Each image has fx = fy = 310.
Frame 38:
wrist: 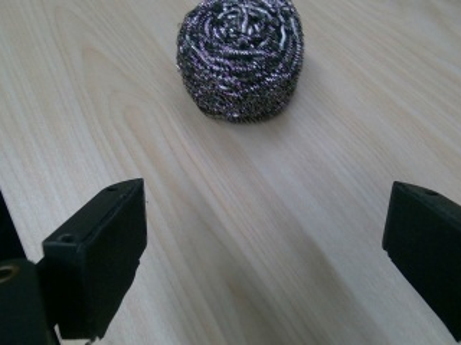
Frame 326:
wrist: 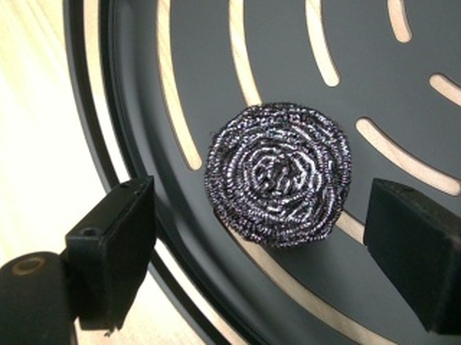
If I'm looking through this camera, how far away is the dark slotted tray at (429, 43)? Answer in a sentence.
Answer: The z-distance from the camera to the dark slotted tray at (429, 43) is 6.0 inches.
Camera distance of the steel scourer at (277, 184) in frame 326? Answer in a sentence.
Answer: Relative to the camera, the steel scourer at (277, 184) in frame 326 sits at a depth of 4.6 inches.
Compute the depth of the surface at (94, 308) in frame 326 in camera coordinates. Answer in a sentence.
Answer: The surface at (94, 308) in frame 326 appears at a camera distance of 2.7 inches.
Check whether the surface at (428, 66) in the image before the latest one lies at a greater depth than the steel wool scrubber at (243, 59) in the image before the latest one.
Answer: yes
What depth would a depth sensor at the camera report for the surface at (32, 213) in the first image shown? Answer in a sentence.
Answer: The image puts the surface at (32, 213) in the first image shown at a depth of 5.7 inches.
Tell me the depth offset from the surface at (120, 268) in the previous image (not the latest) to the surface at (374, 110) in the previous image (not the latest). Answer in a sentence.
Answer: The offset in depth of the surface at (374, 110) in the previous image (not the latest) relative to the surface at (120, 268) in the previous image (not the latest) is 3.2 inches.
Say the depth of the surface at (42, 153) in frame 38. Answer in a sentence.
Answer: From where the picture was taken, the surface at (42, 153) in frame 38 is about 6.1 inches away.
